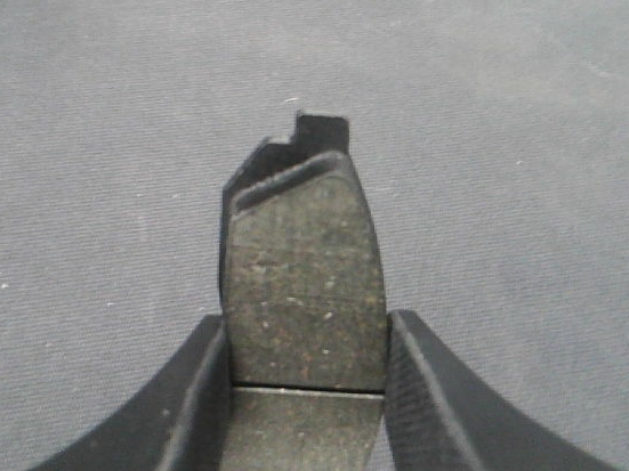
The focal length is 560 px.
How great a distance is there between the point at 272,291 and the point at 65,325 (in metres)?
0.22

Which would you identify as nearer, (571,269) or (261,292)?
(261,292)

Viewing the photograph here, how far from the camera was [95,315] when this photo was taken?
0.968 ft

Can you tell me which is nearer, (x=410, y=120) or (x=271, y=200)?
(x=271, y=200)

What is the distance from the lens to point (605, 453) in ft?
0.97

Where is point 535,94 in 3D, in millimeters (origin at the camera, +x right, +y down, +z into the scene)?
(150, -96, 380)

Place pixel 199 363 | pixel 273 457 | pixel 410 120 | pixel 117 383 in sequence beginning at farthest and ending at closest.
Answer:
pixel 410 120, pixel 117 383, pixel 273 457, pixel 199 363

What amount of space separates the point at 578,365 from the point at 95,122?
1.019 feet

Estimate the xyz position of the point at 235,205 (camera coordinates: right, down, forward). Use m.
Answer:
(-0.016, -0.006, 0.112)

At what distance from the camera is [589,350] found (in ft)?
1.03

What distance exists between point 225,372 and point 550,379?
0.827 ft

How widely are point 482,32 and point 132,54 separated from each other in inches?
9.55

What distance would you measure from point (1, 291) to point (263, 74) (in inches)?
7.87

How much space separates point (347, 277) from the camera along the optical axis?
0.11 meters

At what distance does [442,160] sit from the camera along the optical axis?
35.3 centimetres

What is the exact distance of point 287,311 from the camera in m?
0.12

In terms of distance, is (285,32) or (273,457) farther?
(285,32)

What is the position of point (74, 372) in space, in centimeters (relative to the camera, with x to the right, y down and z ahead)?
(-12.0, 6.8, 28.4)

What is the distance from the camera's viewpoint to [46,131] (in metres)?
0.33

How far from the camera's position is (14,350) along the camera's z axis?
284 mm

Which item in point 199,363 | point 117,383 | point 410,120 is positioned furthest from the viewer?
point 410,120

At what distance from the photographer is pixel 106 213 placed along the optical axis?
1.039 feet

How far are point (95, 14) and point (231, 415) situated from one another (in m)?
0.34
